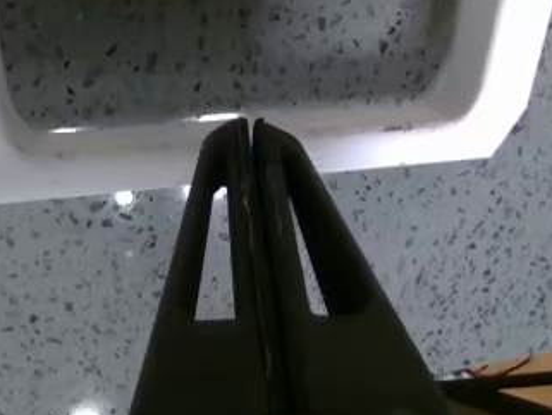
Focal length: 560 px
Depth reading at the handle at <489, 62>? 0.145 m.
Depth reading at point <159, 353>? 0.079 m.
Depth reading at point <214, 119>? 0.164 m.
